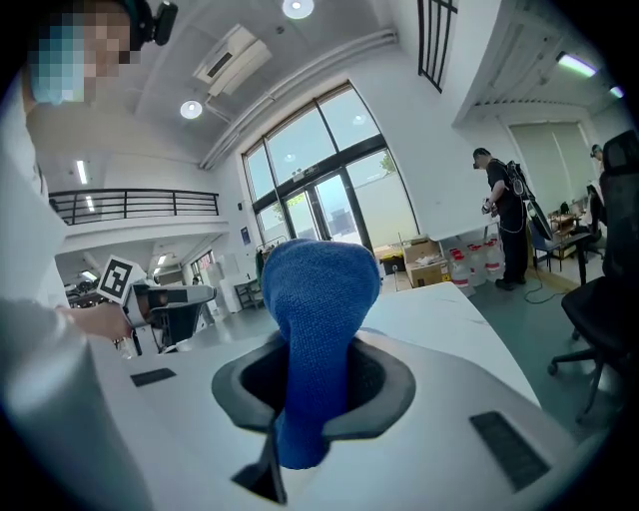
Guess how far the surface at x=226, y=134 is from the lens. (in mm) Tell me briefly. The surface at x=226, y=134 appears at a camera distance of 3057 mm.
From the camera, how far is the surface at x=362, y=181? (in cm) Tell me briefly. Measured from the camera, the surface at x=362, y=181 is 266.2 cm away.
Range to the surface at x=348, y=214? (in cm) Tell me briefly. In camera coordinates, the surface at x=348, y=214 has a depth of 287.1 cm.
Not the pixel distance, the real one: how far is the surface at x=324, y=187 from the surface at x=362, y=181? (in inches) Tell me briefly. Taking depth into account, the surface at x=324, y=187 and the surface at x=362, y=181 are 31.3 in apart.
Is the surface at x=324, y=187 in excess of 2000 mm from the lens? yes
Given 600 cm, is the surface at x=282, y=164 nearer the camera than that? yes
